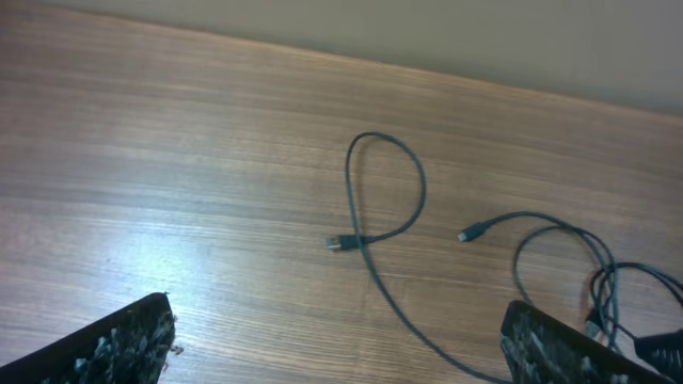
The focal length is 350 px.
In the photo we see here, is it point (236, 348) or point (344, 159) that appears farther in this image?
point (344, 159)

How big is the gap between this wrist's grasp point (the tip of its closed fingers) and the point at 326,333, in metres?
0.26

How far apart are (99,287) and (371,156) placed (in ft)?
1.03

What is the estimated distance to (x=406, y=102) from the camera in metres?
0.45

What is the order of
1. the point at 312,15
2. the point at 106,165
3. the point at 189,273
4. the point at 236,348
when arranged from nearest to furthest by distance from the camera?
1. the point at 236,348
2. the point at 189,273
3. the point at 106,165
4. the point at 312,15

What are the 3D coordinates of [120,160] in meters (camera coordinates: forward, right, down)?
(0.388, -0.251, -0.037)

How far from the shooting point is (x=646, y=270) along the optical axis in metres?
0.38

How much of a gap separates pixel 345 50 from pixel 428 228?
10.55 inches

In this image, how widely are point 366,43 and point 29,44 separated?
1.431 feet

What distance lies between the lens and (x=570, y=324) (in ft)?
1.15

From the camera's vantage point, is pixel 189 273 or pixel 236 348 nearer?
pixel 236 348

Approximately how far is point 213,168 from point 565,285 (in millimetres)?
405

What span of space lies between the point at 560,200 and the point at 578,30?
0.646 feet

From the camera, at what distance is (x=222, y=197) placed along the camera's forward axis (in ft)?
1.24

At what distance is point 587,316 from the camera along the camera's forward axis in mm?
355

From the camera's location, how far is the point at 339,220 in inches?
14.86

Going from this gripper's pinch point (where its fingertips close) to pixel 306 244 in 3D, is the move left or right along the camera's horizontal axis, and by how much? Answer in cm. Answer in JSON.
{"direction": "left", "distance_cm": 3.6}

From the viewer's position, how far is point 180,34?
466 millimetres

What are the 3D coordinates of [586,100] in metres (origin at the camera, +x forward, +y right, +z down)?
(0.469, 0.335, -0.126)

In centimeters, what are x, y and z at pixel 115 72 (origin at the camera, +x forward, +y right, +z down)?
(43.5, -28.7, -15.4)

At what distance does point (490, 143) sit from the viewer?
0.43 meters

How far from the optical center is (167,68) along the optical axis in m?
0.44

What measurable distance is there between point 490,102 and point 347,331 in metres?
0.34

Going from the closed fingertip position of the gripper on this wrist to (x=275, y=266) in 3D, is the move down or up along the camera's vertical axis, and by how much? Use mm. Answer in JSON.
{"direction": "down", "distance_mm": 41}

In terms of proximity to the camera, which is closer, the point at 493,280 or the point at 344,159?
the point at 493,280

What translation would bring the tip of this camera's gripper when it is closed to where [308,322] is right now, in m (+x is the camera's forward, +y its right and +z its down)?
(0.239, -0.031, 0.092)

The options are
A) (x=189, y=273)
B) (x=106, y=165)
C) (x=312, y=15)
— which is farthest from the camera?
(x=312, y=15)
